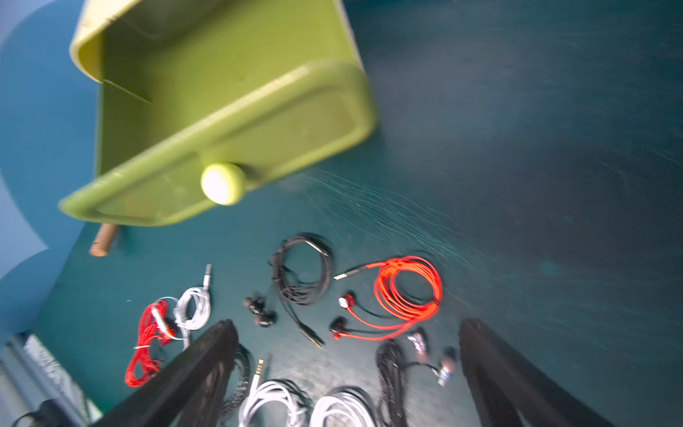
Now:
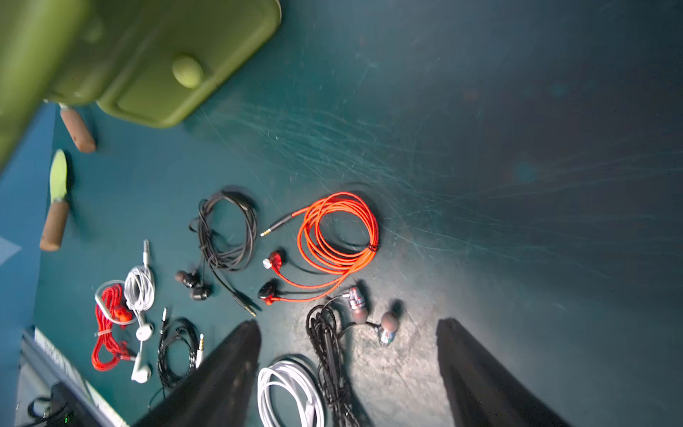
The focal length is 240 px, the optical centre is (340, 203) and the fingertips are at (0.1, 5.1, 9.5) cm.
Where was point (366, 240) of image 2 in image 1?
[430, 297]
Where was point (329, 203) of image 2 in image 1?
[402, 262]
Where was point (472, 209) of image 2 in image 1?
[511, 286]
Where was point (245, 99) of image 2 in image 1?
[334, 172]
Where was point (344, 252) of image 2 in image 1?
[412, 302]
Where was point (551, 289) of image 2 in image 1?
[569, 352]
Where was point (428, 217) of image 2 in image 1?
[479, 286]
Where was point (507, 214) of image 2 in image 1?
[536, 293]
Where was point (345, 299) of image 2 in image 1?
[409, 341]
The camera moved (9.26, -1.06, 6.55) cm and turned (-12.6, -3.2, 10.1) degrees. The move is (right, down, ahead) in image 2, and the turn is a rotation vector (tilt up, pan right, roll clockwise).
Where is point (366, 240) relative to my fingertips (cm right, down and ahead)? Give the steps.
Same point in image 1: (430, 297)
Lens distortion: small
Without the rotation = (430, 297) rotated by (12.6, 3.2, -10.1) degrees = (451, 224)
Parallax in x = 451 − 366 = 85 px
Pixels from centre = 451 − 340 = 111 px
Depth = (focal length × move right − pixels from centre × move ahead) / parallax = (240 × 9.26 − 111 × 6.55) / 85 = (2222.4 − 727.05) / 85 = 1495.35 / 85 = 17.6 cm
Right of the camera ≈ 1.9 cm
Down from the camera ≈ 2.5 cm
Offset = (right, down, depth) − fingertips = (1.9, 2.5, 17.6) − (0.1, 5.1, 9.5) = (1.8, -2.6, 8.1) cm
Is that point where the fingertips would close? no
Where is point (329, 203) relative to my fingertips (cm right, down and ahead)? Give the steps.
Same point in image 1: (402, 262)
Lens distortion: small
Without the rotation = (402, 262) rotated by (12.6, 3.2, -10.1) degrees = (420, 196)
Parallax in x = 420 − 329 = 91 px
Pixels from centre = 420 − 340 = 80 px
Depth = (focal length × move right − pixels from centre × move ahead) / parallax = (240 × 9.26 − 80 × 6.55) / 91 = (2222.4 − 524) / 91 = 1698.4 / 91 = 18.7 cm
Right of the camera = (x − centre x) × depth / focal length = (329 − 340) × 18.7 / 240 = -0.9 cm
Down from the camera = (y − centre y) × depth / focal length = (203 − 203) × 18.7 / 240 = 0.0 cm
Offset = (right, down, depth) − fingertips = (-0.9, 0.0, 18.7) − (0.1, 5.1, 9.5) = (-1.0, -5.1, 9.2) cm
Is that point where the fingertips would close? no
